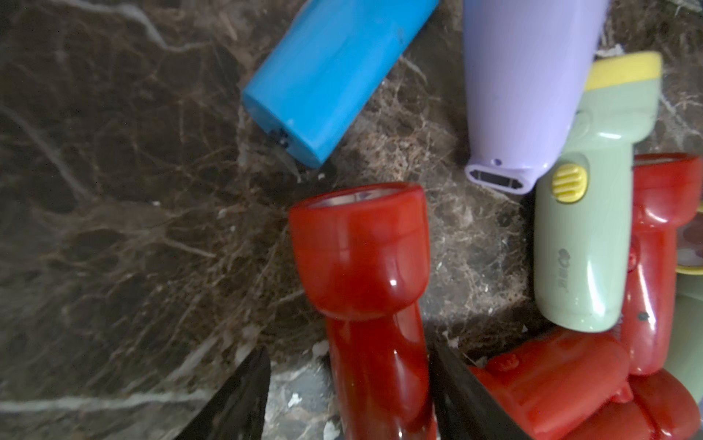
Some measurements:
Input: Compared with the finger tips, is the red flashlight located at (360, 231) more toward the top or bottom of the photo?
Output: Top.
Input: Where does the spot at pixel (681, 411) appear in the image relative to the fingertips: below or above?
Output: Below.
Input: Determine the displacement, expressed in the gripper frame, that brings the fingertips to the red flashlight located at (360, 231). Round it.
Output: Right 0 cm, up 6 cm, back 0 cm.
